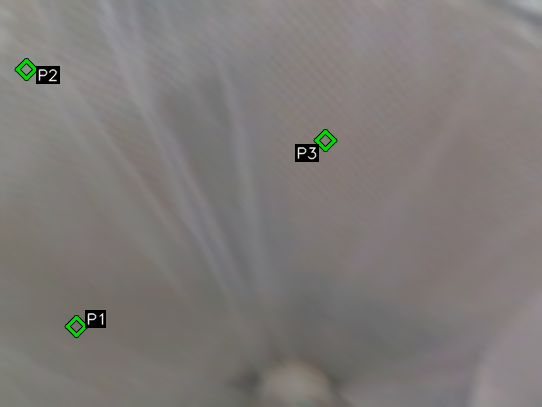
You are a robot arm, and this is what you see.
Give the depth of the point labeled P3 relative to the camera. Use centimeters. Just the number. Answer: 24.2
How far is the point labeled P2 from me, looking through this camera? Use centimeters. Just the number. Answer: 22.6
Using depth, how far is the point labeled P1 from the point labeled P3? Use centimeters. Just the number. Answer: 12.7
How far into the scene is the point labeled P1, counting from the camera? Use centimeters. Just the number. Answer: 29.1
